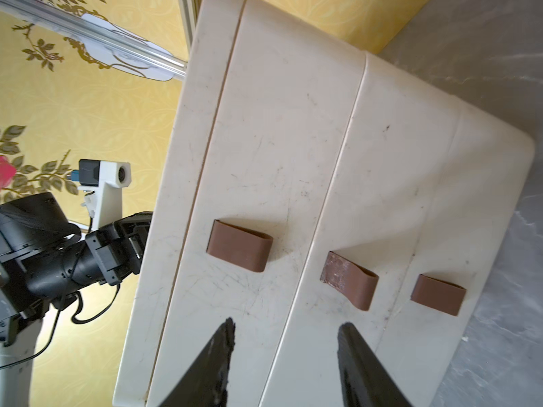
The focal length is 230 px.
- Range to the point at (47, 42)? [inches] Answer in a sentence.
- Measured from the camera, the point at (47, 42) is 25.7 inches away.
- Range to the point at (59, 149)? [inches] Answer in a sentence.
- From the lens, the point at (59, 149) is about 26.1 inches away.
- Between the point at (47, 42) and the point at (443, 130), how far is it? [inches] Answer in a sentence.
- Measured point to point, the point at (443, 130) and the point at (47, 42) are 37.5 inches apart.
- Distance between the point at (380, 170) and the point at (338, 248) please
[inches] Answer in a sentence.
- The actual distance between the point at (380, 170) and the point at (338, 248) is close to 2.2 inches.
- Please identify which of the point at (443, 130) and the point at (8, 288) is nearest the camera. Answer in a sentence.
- Of the point at (8, 288) and the point at (443, 130), the one nearer the lens is the point at (443, 130).
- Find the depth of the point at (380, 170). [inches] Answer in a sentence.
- The camera depth at the point at (380, 170) is 5.9 inches.
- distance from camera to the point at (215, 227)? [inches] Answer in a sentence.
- From where the picture was taken, the point at (215, 227) is about 5.4 inches away.
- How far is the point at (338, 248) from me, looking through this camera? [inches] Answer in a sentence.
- The point at (338, 248) lies at roughly 6.1 inches from the camera.
